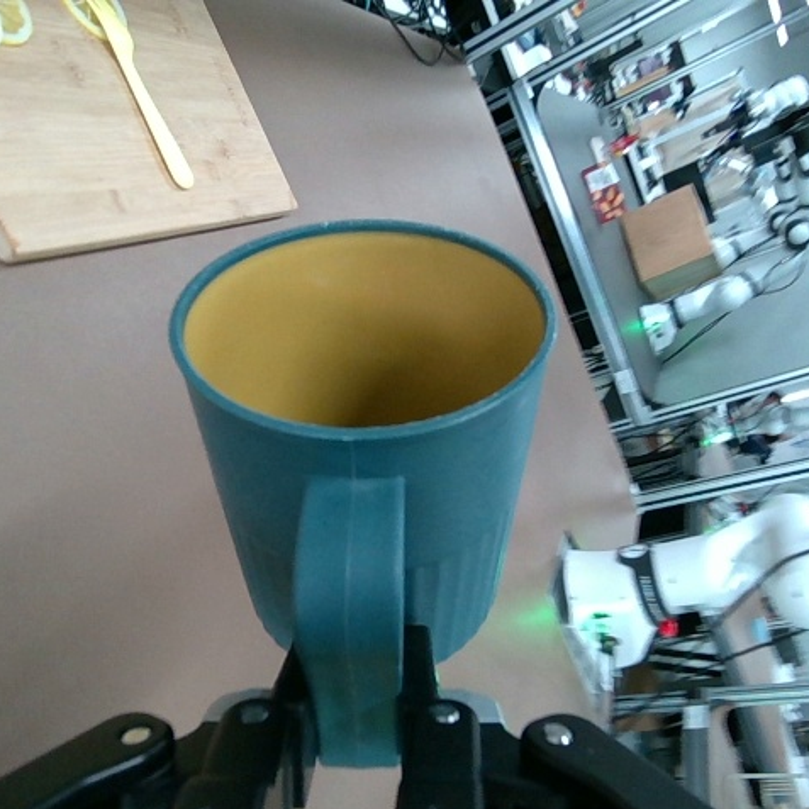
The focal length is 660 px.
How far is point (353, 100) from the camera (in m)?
0.915
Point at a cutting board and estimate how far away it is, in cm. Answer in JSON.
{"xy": [56, 170], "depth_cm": 43.3}
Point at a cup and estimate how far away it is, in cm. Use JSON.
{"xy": [362, 357], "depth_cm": 17.6}
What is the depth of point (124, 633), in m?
0.400
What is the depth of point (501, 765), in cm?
11.0
